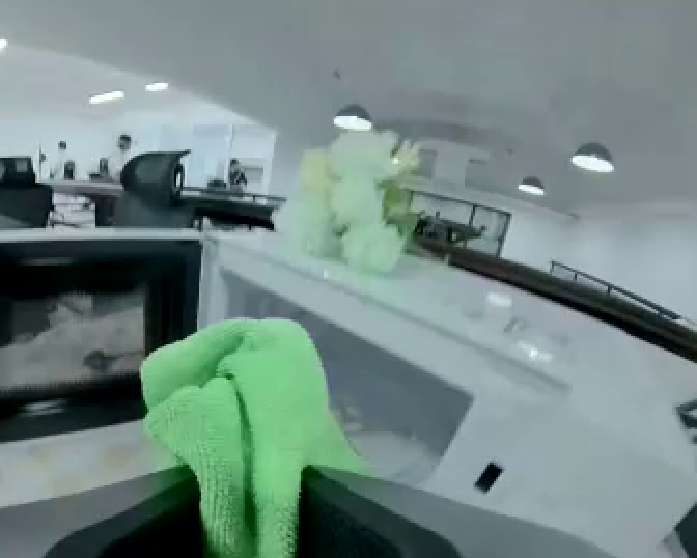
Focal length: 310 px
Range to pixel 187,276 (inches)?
12.6 inches

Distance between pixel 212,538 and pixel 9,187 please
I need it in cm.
203.5 centimetres

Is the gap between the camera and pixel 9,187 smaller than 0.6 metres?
no

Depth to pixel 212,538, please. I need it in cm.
6.8 centimetres

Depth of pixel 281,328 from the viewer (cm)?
11.1 centimetres

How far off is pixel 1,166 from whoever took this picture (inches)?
38.4 inches

